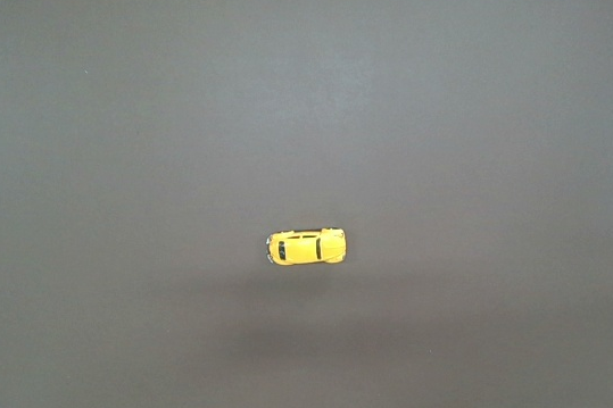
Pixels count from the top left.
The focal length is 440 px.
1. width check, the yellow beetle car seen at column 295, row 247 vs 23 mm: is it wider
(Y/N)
Y
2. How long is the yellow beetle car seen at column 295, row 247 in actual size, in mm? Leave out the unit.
108
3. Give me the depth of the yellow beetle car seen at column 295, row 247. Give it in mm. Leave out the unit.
597
